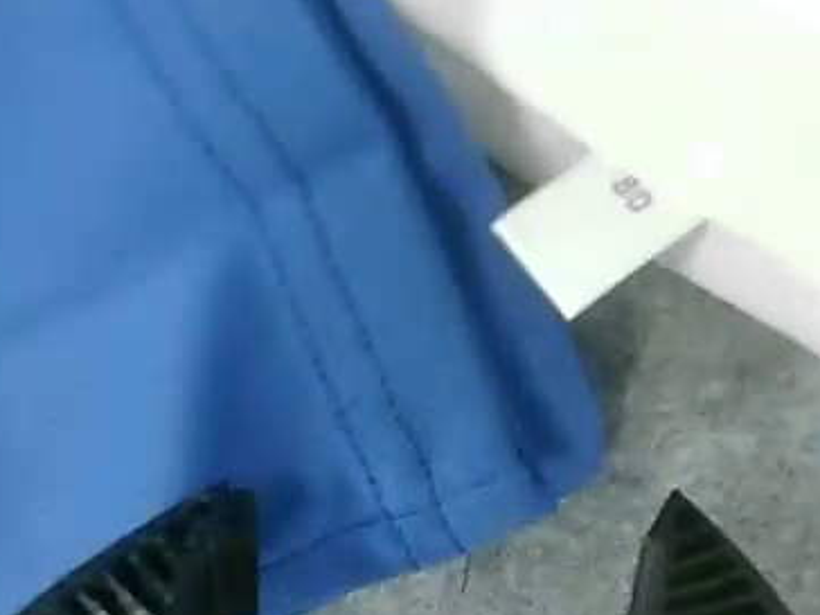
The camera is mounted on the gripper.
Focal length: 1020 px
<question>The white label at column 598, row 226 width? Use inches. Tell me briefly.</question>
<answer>The true width of the white label at column 598, row 226 is 0.7 inches.</answer>
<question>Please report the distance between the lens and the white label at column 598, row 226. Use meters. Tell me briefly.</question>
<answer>The range from the camera to the white label at column 598, row 226 is 0.123 meters.</answer>
